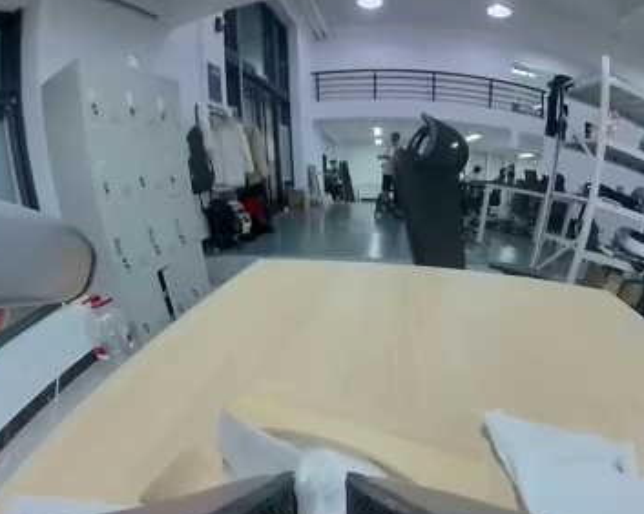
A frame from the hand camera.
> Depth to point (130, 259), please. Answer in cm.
It's about 150.1 cm away.
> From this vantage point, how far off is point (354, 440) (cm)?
The depth is 18.9 cm.
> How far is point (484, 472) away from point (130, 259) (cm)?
Roughly 186.3 cm in a straight line.
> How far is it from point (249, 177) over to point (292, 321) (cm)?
~298.8 cm
